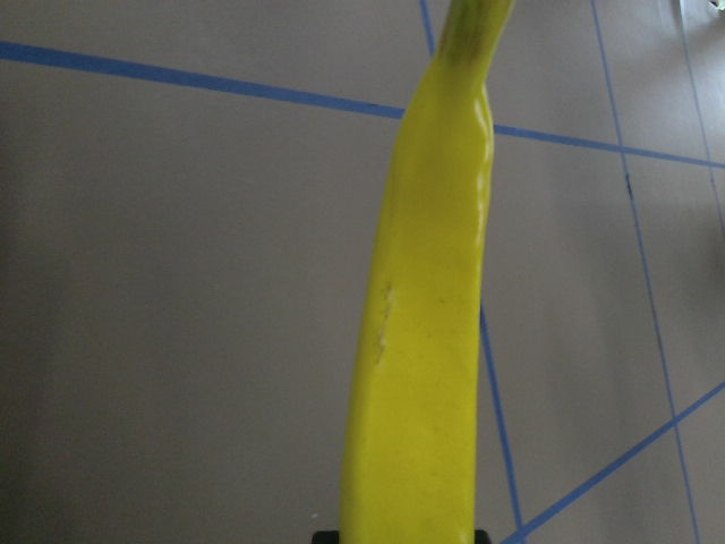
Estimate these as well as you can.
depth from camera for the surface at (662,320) About 0.766 meters
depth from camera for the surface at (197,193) About 0.334 meters
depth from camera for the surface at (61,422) About 0.269 meters
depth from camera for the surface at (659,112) About 0.879 meters
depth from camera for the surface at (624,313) About 0.692 meters
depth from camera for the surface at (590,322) About 0.630 meters
